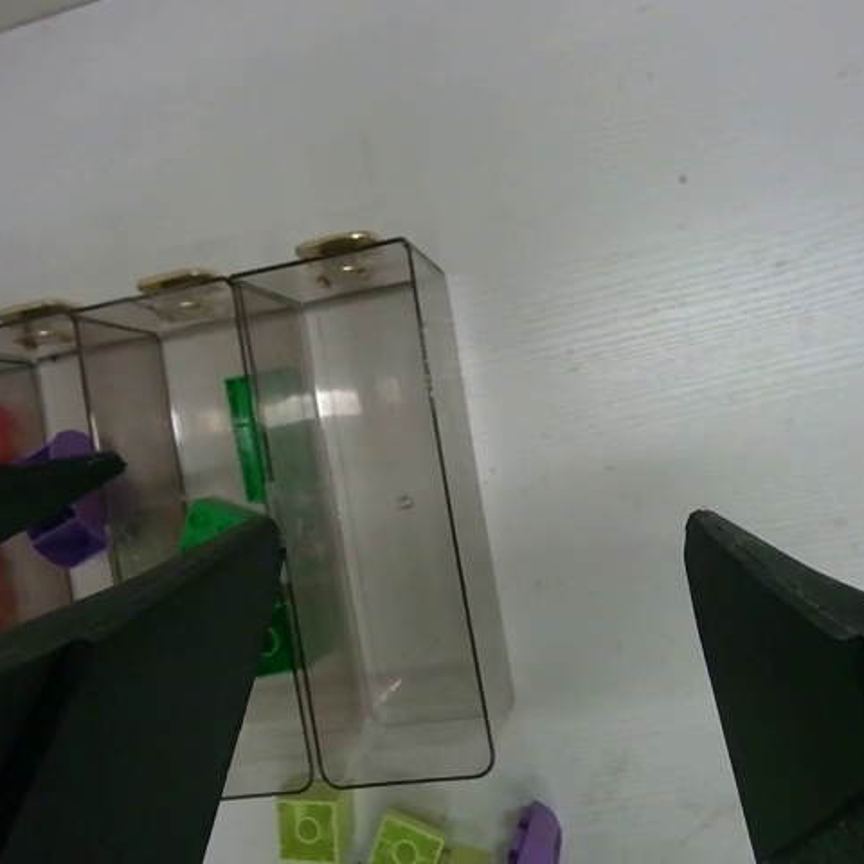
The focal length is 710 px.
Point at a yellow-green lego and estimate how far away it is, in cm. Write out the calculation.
Location: (315, 819)
Edges: (279, 823), (351, 823)
Size in the image = 351 - 279 = 72 px
Real size ~ 3.5 cm
Distance = focal length * real size / size in the image = 710 * 3.5 / 72 = 34.5 cm
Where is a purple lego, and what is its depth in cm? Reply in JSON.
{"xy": [528, 837], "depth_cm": 32.0}
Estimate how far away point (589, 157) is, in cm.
33.9
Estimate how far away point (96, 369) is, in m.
0.323
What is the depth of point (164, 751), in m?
0.099
